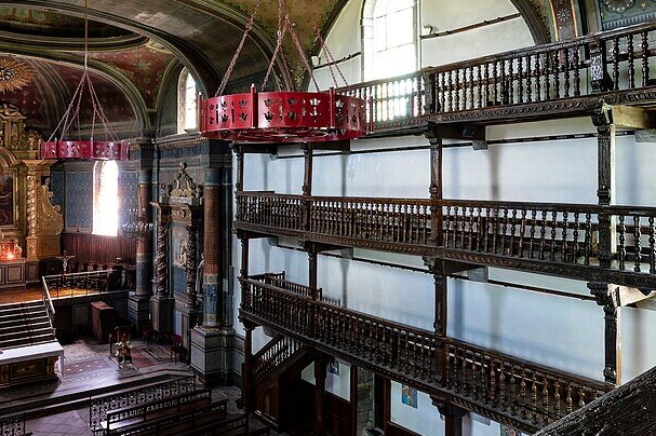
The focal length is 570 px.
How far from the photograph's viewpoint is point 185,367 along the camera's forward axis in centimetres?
1585

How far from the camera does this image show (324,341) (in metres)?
10.8

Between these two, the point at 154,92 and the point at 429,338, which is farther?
the point at 154,92

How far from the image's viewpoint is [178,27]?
12.0 metres

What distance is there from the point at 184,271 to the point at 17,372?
5.14m

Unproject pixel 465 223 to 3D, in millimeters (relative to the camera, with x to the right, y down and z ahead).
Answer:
(1991, 62, 8681)

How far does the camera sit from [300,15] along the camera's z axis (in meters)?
12.0

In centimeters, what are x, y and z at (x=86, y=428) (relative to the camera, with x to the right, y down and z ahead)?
(-542, 470, 1265)

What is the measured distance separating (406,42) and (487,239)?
440 centimetres

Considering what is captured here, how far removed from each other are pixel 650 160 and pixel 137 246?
50.1ft

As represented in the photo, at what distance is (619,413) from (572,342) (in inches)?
319

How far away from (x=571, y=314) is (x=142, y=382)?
35.4 feet

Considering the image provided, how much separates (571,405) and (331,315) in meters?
4.46

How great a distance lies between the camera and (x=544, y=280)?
9.12 metres

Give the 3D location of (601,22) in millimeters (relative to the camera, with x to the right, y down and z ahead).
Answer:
(3471, -2536, 7492)

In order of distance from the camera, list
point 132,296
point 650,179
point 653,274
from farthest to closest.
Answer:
point 132,296
point 650,179
point 653,274

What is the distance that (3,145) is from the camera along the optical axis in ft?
64.6

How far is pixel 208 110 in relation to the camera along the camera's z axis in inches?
203

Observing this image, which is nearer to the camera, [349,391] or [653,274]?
[653,274]

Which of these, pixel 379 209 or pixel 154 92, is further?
pixel 154 92

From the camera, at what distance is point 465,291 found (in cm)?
1030

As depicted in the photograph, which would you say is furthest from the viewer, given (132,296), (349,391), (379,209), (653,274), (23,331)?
(132,296)

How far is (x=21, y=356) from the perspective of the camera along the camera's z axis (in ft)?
46.4
